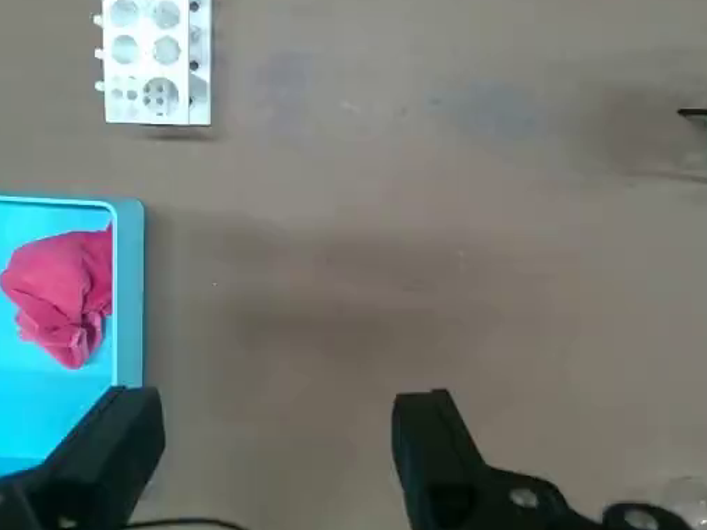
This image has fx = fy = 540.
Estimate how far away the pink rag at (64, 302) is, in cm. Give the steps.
Real size ≈ 13.6 cm
Opposite edges: (52, 237), (77, 367)
Apparent size = √((77 - 52)² + (367 - 237)²) = 132 px
Depth = focal length · real size / apparent size = 540 · 13.6 / 132 = 55.6 cm
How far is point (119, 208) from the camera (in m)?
0.47
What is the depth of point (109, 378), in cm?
58.7
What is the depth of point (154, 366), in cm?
58.6
